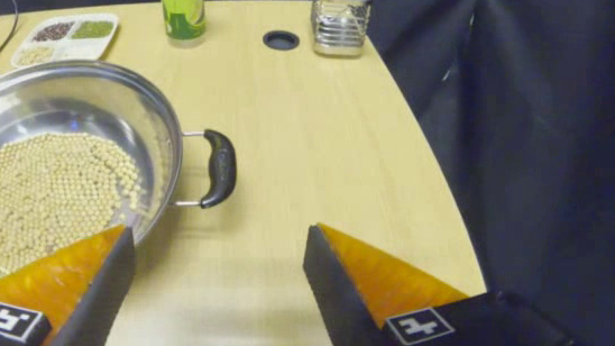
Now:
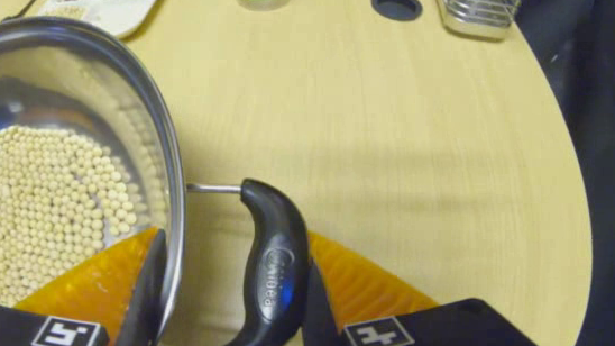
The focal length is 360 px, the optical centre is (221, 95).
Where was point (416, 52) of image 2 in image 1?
[294, 71]
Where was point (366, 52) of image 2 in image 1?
[258, 74]
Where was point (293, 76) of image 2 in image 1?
[208, 87]
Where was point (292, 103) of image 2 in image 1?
[207, 103]
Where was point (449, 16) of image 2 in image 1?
[318, 43]
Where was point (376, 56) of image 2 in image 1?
[265, 73]
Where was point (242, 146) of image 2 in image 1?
hidden
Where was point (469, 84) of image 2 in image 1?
[332, 86]
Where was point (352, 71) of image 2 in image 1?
[248, 82]
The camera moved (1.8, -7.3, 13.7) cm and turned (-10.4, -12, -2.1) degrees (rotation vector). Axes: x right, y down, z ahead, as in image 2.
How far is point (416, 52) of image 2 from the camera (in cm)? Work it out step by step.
Match in image 1: (294, 71)
Lens distortion: too large to triangulate
Depth ≈ 29.4 cm
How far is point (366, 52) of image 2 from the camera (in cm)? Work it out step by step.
Match in image 1: (258, 74)
Lens distortion: too large to triangulate
Depth ≈ 30.4 cm
